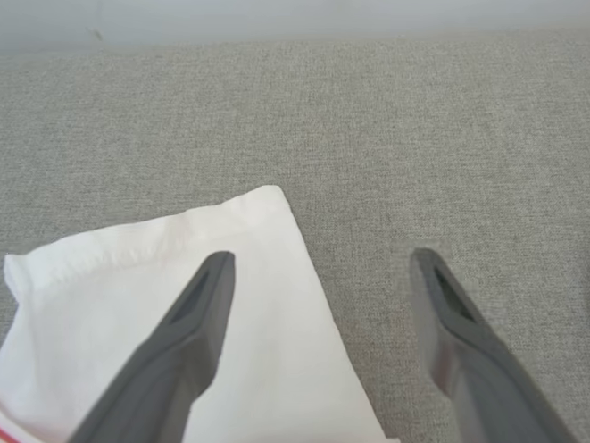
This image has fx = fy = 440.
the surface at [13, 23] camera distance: 0.430 meters
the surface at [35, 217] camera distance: 0.219 meters
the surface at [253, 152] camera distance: 0.229 meters
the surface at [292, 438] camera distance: 0.157 meters
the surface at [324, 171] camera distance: 0.219 meters
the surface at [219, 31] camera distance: 0.425 meters
